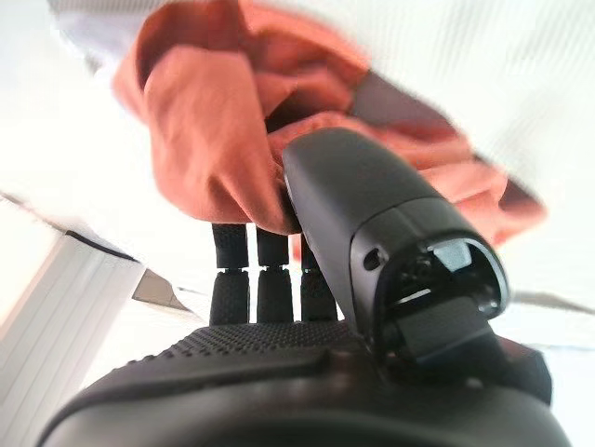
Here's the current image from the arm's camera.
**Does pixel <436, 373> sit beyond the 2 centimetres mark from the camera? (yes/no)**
Yes.

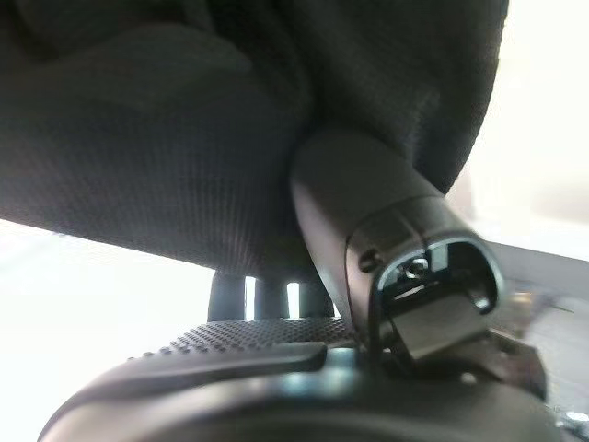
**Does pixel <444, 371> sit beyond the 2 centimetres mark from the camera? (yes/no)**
Yes.

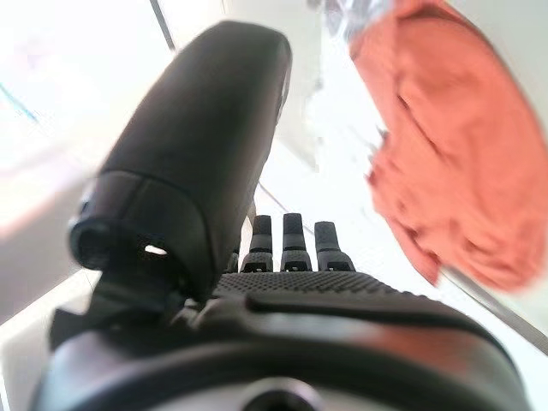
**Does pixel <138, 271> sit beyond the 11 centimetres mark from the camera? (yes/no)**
No.

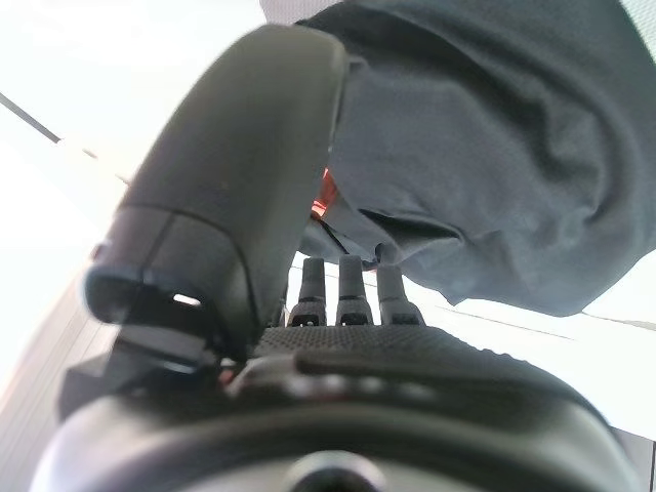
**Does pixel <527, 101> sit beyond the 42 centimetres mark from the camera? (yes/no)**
No.

